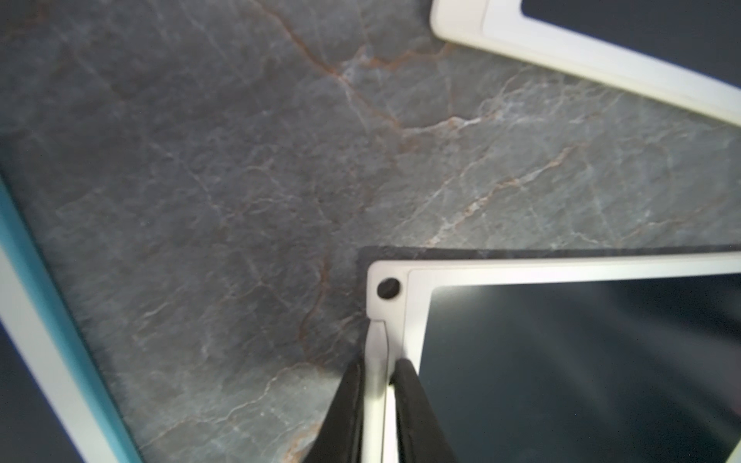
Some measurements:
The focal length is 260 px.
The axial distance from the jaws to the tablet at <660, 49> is 2.6 cm.
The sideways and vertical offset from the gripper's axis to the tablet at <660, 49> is 8.3 cm right and 9.8 cm up.
